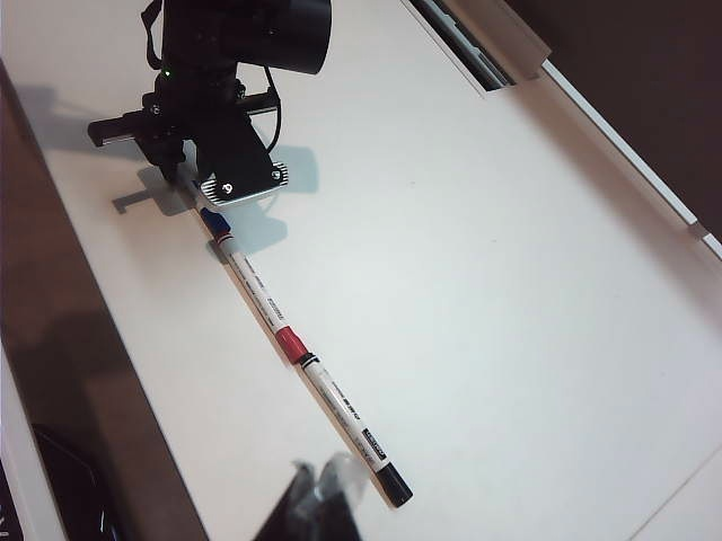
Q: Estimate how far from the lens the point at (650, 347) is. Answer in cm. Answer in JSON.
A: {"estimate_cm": 58.2}
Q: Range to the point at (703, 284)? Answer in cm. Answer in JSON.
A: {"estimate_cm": 66.2}
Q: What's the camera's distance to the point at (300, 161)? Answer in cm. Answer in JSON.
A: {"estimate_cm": 58.0}
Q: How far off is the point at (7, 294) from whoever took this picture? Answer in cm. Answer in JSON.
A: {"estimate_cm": 117.4}
